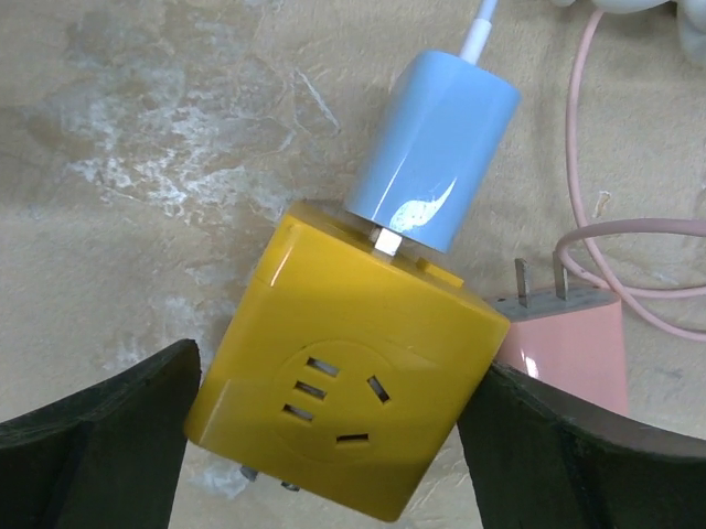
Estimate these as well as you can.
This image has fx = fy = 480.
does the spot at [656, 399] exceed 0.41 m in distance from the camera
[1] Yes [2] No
[2] No
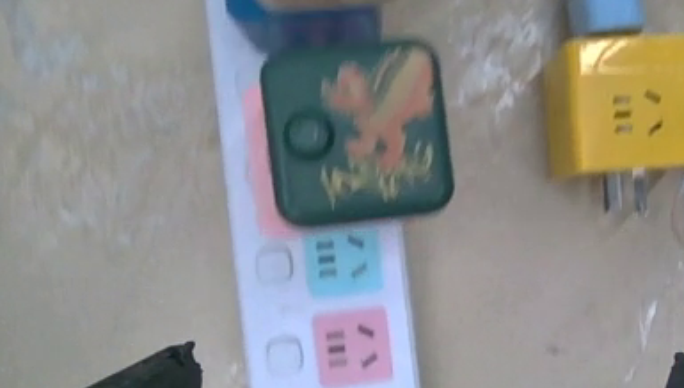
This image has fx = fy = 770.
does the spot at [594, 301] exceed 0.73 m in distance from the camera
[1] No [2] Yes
[1] No
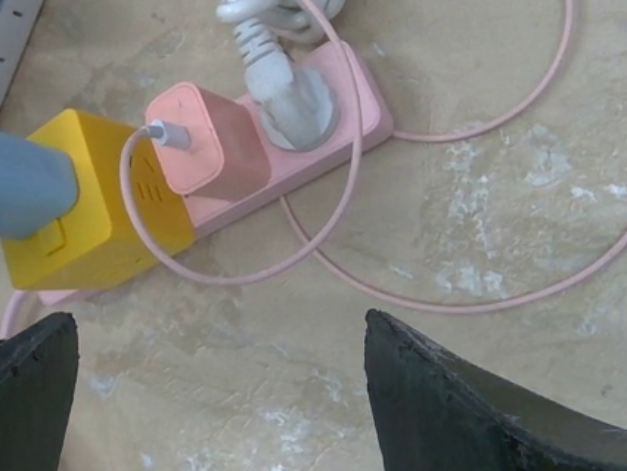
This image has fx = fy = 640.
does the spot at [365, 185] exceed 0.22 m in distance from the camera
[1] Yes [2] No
[1] Yes
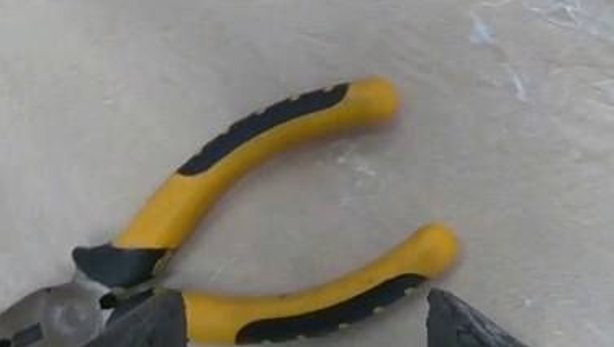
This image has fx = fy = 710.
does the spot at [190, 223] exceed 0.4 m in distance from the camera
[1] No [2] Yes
[1] No
